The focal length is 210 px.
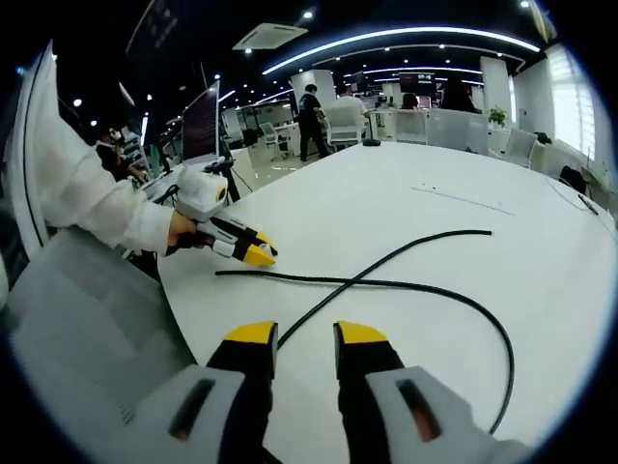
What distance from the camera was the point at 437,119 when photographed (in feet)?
3.285

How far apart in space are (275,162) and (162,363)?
4.387 metres

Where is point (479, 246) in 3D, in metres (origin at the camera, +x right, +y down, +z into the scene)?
(0.290, 0.022, 0.257)

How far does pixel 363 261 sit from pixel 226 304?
217 mm

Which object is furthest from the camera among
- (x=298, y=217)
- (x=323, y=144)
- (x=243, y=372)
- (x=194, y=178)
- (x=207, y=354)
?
(x=323, y=144)

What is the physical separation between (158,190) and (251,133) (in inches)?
225.15

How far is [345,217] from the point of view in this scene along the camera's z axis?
16.28 inches

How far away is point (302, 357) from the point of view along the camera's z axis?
19.1 cm

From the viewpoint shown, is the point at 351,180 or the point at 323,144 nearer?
the point at 351,180

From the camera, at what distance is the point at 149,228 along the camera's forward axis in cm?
24.2

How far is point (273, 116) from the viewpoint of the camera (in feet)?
17.176

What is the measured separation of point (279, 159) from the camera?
4342mm

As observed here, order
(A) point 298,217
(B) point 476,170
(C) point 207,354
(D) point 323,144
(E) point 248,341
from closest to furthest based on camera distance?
(E) point 248,341
(C) point 207,354
(A) point 298,217
(B) point 476,170
(D) point 323,144

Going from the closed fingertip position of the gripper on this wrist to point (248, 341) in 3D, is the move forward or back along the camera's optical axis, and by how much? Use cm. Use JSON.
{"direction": "back", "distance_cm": 3.9}

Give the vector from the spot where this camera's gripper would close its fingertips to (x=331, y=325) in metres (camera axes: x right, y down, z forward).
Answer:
(0.023, 0.045, 0.095)

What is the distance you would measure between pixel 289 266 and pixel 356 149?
82.2 centimetres

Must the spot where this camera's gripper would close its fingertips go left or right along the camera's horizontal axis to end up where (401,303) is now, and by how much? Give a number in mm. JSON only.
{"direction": "right", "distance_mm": 109}

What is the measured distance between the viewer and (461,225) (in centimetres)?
31.1

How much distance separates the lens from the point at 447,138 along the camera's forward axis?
101.2cm

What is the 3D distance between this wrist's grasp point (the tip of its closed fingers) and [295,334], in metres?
0.109

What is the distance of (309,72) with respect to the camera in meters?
4.554

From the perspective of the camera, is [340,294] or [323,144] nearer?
[340,294]

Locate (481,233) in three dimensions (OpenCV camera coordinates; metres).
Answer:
(0.319, 0.000, 0.278)

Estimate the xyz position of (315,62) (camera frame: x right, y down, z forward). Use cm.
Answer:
(18.1, -485.7, 429.0)

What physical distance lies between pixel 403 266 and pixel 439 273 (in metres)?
0.057

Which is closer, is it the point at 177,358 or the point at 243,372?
the point at 243,372

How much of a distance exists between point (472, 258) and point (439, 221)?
0.113m
